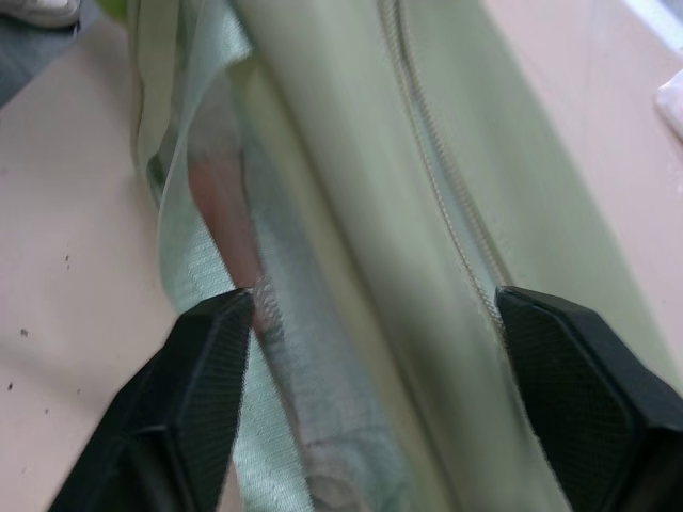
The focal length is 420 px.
the spot at pixel (171, 473) depth value (centimeters):
6.2
camera range to the zipper at (448, 235) (centimeters):
9.6
lens-to-spot at pixel (318, 143) distance (centimeters):
8.7
the spot at pixel (635, 285) camera depth (centimeters):
12.0
